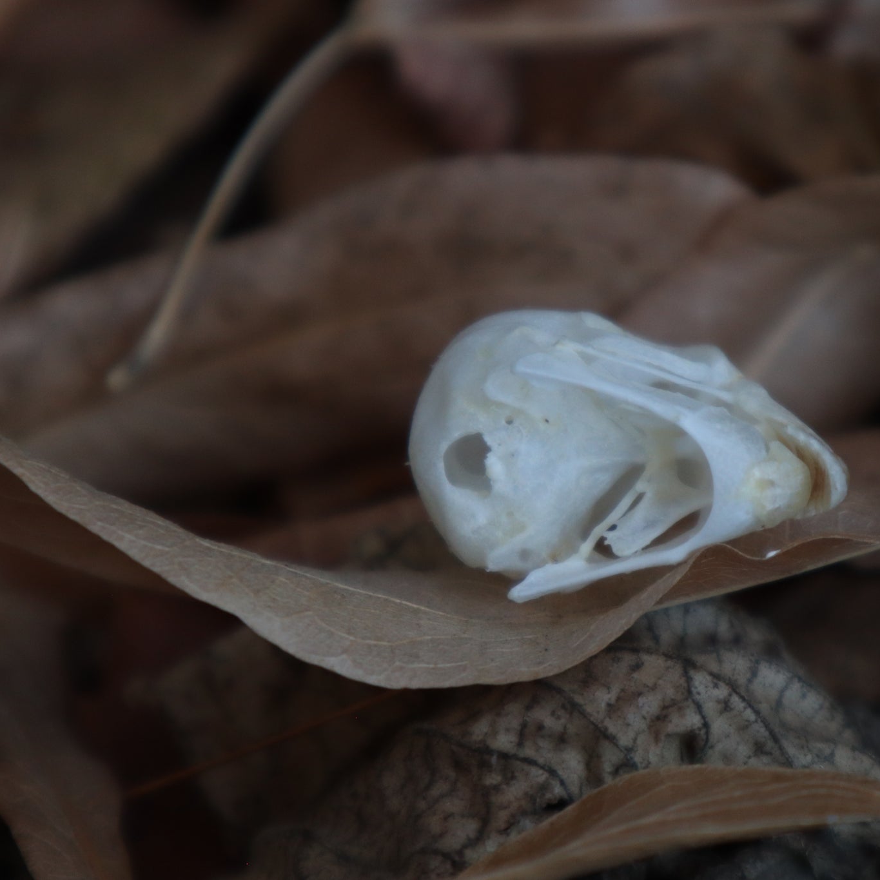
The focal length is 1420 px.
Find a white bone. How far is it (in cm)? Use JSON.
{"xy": [604, 450], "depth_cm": 7.8}
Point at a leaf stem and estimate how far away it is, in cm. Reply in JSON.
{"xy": [230, 193], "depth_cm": 11.2}
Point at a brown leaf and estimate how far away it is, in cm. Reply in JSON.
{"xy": [336, 296], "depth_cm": 10.6}
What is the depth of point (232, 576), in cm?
7.6
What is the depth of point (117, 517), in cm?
7.6
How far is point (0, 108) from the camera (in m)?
0.124
